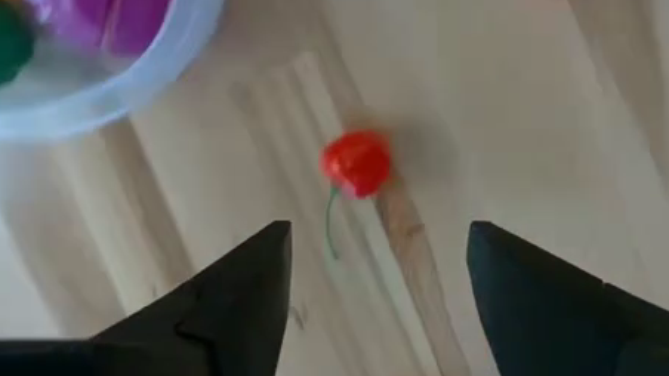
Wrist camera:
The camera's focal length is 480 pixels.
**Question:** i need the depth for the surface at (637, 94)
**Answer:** 16.4 cm.

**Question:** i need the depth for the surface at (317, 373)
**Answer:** 21.7 cm.

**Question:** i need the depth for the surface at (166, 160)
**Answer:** 20.9 cm.

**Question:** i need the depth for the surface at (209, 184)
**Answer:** 20.7 cm.

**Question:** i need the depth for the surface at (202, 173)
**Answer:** 20.7 cm.

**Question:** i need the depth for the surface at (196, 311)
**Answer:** 6.6 cm.

